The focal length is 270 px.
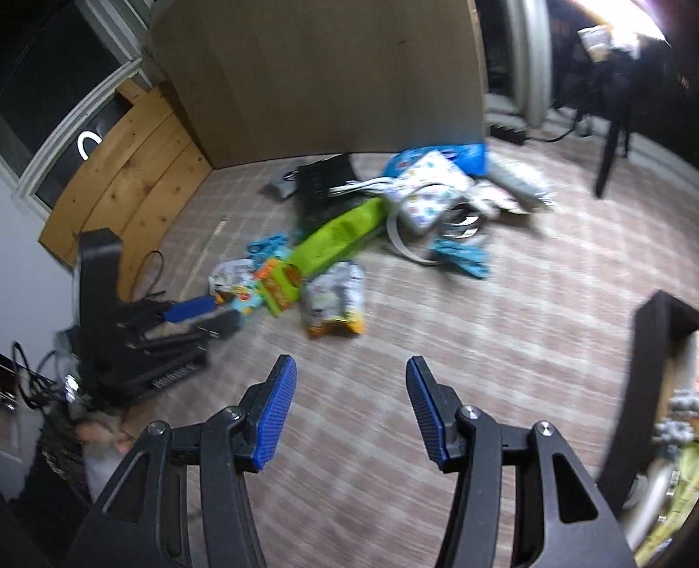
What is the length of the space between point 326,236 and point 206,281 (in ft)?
0.64

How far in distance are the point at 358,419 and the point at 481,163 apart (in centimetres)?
27.1

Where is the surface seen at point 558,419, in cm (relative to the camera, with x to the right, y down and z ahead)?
(15.5, 9.7, 13.9)

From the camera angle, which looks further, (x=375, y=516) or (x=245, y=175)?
(x=245, y=175)

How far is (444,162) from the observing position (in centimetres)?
22.8

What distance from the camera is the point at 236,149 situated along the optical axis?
436 mm

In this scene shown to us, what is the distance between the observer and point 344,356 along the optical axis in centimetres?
22.3

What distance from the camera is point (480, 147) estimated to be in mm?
249

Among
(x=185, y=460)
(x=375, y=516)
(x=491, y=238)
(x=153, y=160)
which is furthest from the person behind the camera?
(x=153, y=160)

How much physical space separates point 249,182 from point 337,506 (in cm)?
47.2

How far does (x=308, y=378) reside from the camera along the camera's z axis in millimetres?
224

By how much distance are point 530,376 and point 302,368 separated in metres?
0.19

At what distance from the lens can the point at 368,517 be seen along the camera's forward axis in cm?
15.2

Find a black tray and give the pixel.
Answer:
(655,363)

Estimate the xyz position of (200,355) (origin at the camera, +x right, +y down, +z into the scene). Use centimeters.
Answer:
(-10.7, 4.6, 16.3)

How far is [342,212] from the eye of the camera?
27.8 cm

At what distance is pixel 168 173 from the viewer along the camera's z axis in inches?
17.14

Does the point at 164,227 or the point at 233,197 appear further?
the point at 164,227
